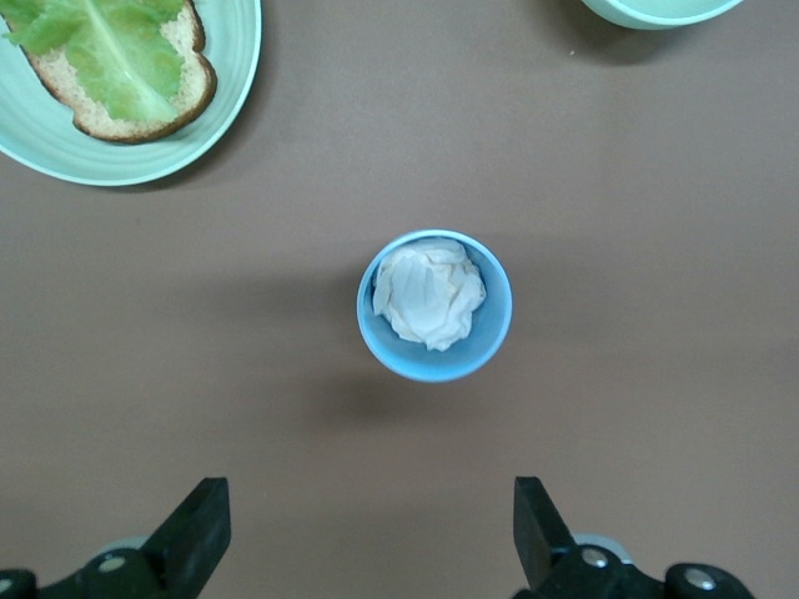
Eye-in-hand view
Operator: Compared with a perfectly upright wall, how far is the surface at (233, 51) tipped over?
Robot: approximately 69 deg
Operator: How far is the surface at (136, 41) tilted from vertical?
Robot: approximately 49 deg
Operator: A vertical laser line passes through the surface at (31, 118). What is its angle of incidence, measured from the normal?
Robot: approximately 8 deg
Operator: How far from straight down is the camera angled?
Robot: approximately 12 deg
